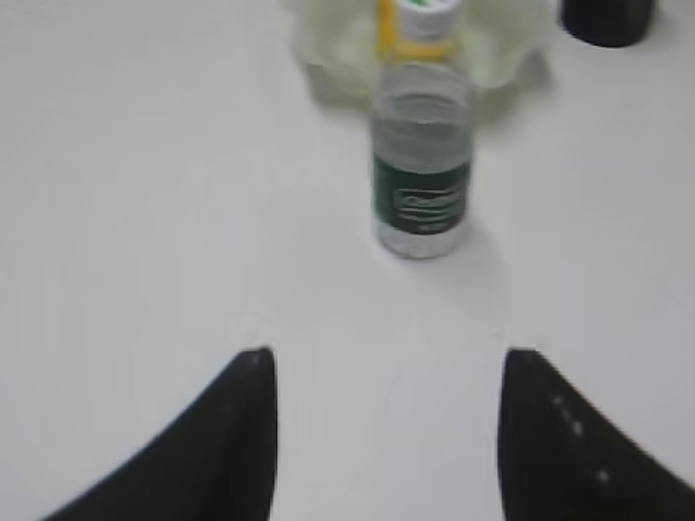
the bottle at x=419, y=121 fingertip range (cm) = 26
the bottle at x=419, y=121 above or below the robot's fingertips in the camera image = above
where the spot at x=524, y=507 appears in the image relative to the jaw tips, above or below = below
